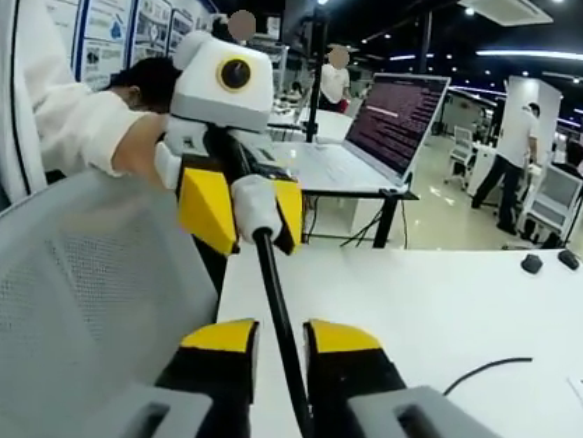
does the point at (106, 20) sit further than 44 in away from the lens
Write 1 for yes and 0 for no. 1
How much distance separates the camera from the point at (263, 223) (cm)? Maybe 12.5 cm.
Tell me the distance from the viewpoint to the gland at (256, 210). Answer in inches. About 5.0 in from the camera.
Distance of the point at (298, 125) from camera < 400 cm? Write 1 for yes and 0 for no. 1
